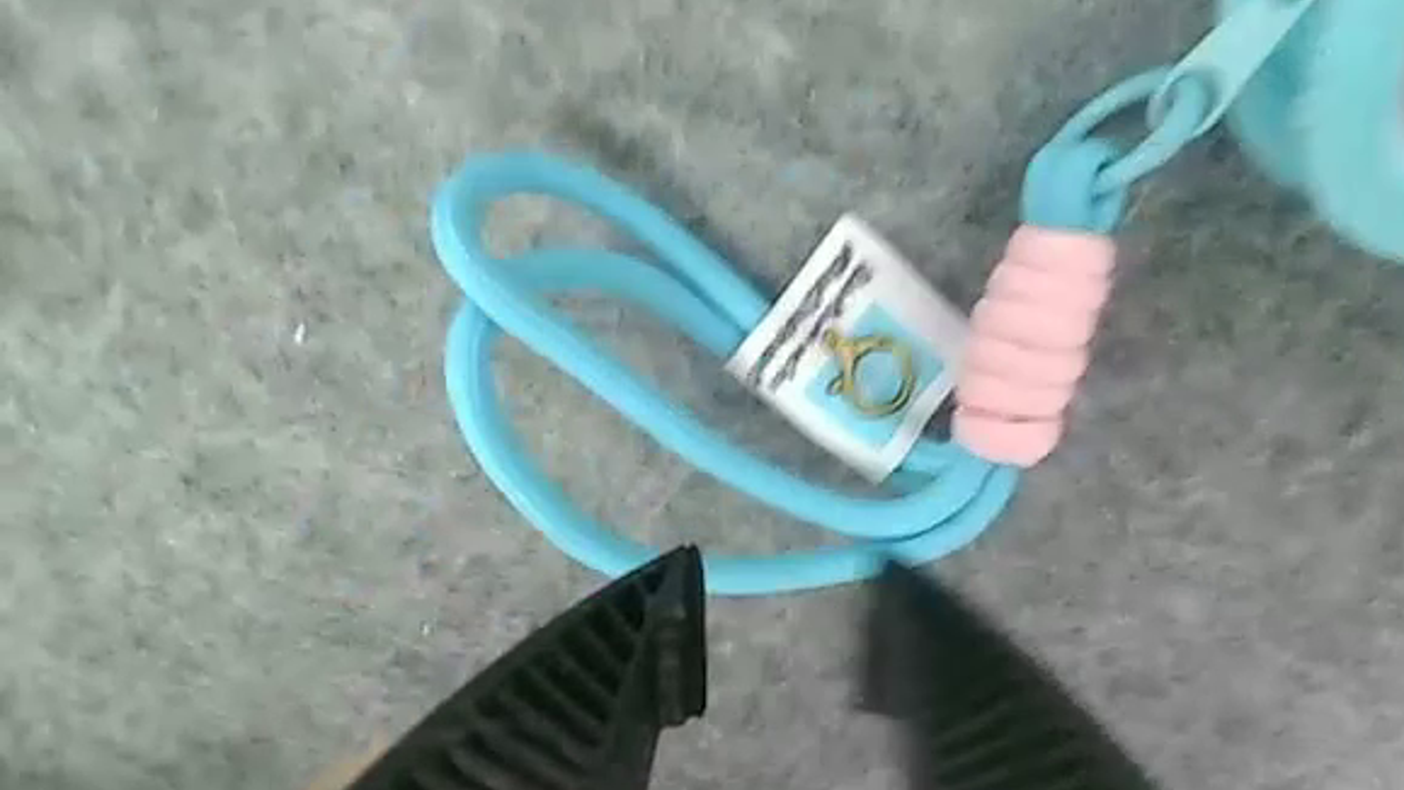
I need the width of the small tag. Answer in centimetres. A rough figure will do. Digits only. 3
